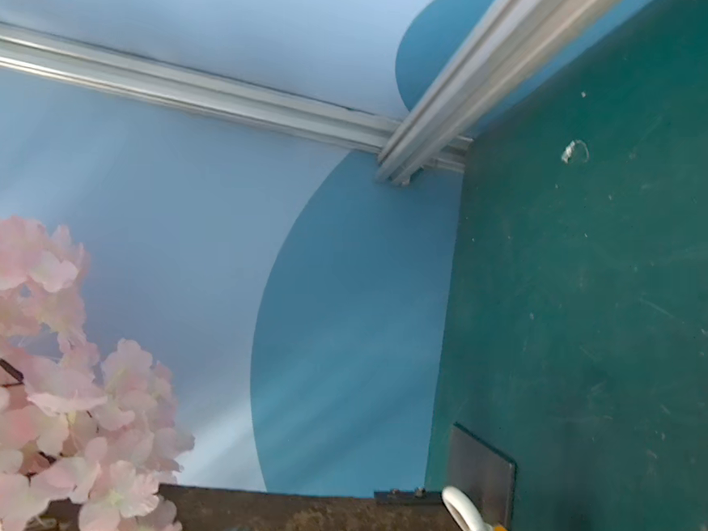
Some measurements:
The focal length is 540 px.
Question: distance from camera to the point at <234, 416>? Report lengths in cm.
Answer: approx. 63.7 cm

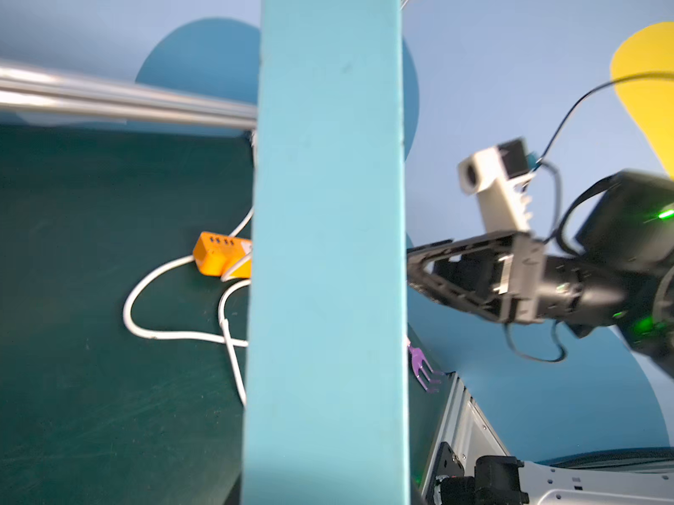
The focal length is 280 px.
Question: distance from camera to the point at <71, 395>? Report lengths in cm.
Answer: approx. 23.2 cm

